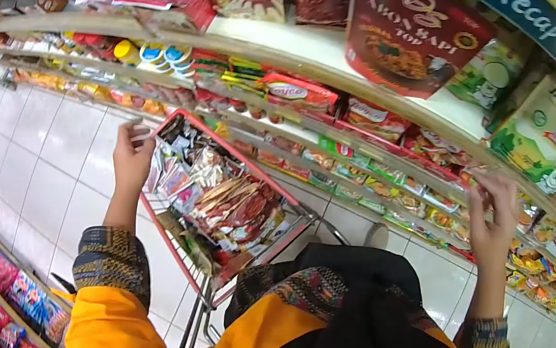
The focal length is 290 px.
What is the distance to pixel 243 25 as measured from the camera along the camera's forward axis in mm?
380

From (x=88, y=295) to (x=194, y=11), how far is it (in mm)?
374

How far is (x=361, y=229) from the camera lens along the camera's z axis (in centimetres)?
122.2

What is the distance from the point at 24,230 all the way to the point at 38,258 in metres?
0.28

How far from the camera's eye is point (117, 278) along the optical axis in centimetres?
28.3

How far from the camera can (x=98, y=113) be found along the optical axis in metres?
1.37

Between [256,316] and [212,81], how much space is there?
1.576 feet

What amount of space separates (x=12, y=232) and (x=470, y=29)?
2321mm

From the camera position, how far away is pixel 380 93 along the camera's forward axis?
0.35 m

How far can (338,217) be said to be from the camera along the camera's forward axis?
48.83 inches

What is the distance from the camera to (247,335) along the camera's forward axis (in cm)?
21.6

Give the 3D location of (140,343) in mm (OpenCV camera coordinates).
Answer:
(-127, 163, 223)

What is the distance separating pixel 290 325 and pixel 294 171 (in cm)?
87.4

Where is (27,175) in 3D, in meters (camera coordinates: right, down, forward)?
(-1.605, -0.041, 1.392)

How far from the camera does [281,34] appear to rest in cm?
38.0

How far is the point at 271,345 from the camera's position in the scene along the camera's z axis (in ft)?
0.67

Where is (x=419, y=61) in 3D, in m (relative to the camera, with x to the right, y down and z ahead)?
(0.151, -0.118, 0.265)

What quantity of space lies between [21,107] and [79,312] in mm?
2202
